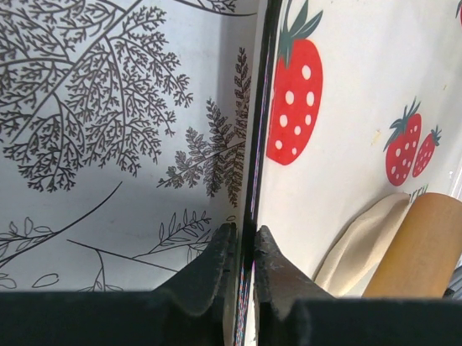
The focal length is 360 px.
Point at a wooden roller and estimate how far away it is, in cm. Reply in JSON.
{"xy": [418, 263], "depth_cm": 22.6}
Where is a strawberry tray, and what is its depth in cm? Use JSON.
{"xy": [394, 59], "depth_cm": 19.5}
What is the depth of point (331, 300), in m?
0.034
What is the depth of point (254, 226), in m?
0.138
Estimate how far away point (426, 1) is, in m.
0.195
